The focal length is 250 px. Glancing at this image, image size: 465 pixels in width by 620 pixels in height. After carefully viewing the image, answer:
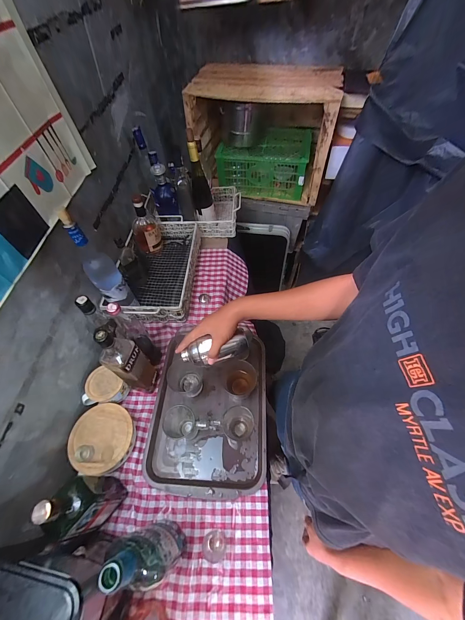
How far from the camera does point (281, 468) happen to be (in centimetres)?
111.9

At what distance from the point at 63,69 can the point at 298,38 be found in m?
0.977

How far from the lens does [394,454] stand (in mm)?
225

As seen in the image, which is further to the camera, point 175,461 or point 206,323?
point 175,461

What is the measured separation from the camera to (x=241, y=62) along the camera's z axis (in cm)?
107.8

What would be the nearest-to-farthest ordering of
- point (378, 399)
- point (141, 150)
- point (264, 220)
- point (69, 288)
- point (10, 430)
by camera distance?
point (378, 399), point (10, 430), point (69, 288), point (141, 150), point (264, 220)

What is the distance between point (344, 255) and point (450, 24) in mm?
805

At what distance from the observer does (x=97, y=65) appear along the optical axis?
75.7 cm

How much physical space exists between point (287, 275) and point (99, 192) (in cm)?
125.1

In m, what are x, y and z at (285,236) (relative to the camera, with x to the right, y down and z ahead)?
(0.269, -0.372, 1.262)

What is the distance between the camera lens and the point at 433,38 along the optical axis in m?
0.688

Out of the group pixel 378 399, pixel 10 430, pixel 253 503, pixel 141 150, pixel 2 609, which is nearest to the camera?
pixel 378 399

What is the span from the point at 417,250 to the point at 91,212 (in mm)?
794

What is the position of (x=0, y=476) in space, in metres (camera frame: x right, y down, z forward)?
(-0.424, 0.304, 0.454)

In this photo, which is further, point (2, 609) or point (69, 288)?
point (69, 288)

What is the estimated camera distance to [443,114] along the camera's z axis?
31.26 inches

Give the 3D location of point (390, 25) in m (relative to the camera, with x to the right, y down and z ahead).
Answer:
(0.596, -1.074, 0.938)

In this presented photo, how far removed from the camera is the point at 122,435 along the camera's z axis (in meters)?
0.615

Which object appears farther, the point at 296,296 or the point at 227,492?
the point at 227,492

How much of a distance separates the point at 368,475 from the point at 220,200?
1117mm

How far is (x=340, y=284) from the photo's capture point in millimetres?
440

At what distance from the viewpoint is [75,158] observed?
65.0cm

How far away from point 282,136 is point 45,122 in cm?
103.2
